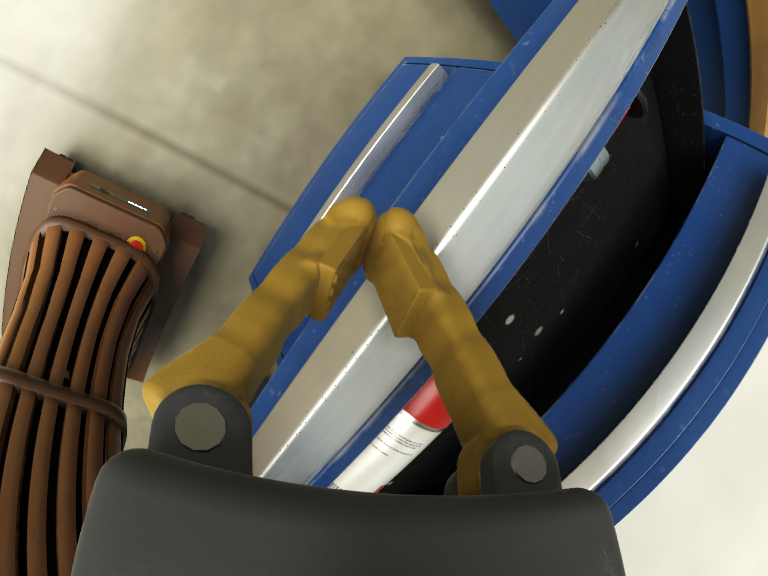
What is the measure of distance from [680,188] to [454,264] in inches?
18.40

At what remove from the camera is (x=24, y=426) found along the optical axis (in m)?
0.262

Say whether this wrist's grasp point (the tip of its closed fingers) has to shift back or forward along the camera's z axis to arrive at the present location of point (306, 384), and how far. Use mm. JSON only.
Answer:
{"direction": "forward", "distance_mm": 21}

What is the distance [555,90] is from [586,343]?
464 millimetres

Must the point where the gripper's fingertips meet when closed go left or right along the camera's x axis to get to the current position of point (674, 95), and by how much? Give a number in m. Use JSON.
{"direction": "right", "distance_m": 0.301}

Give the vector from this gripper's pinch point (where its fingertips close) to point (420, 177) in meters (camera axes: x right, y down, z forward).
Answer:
(0.027, -0.044, 0.069)

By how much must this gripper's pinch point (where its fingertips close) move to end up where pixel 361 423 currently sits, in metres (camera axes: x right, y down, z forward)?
(-0.006, 0.088, 0.035)

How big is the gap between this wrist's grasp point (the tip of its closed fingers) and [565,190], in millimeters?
90

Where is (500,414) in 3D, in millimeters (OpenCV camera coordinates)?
(27, 29, 76)

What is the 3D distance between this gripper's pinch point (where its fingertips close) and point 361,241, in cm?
2.2

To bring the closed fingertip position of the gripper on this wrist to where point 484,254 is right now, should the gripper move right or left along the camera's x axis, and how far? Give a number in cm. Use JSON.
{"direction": "right", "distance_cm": 4.7}

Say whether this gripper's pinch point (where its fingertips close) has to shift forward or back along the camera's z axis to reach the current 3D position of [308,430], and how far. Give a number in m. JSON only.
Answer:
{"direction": "forward", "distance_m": 0.018}

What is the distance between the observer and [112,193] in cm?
58.4

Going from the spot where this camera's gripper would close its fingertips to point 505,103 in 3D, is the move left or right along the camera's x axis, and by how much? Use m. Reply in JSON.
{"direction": "right", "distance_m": 0.056}

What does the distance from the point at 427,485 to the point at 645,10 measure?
60.9cm

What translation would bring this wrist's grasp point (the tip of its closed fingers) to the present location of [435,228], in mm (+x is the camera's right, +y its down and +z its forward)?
(25, -2, -1)

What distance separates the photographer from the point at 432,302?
102 mm

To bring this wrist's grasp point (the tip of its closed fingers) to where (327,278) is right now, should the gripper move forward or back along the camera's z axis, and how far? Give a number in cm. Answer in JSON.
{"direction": "back", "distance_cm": 3.8}

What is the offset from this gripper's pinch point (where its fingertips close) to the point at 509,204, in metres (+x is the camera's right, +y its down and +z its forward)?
(0.055, -0.012, 0.000)

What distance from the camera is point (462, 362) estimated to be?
0.088 m
